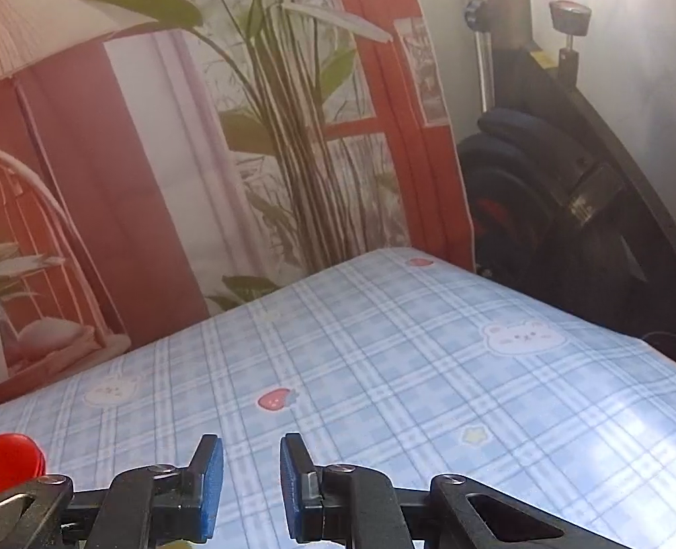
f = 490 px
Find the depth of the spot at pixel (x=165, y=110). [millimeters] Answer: 536 millimeters
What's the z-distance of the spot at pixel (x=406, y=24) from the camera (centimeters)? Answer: 60.4 centimeters
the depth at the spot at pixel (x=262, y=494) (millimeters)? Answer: 281 millimeters
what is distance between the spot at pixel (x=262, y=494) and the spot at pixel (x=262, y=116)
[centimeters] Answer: 44.4 centimeters
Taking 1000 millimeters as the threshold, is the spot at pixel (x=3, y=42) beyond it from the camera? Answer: no
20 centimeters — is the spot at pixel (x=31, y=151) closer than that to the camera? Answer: no
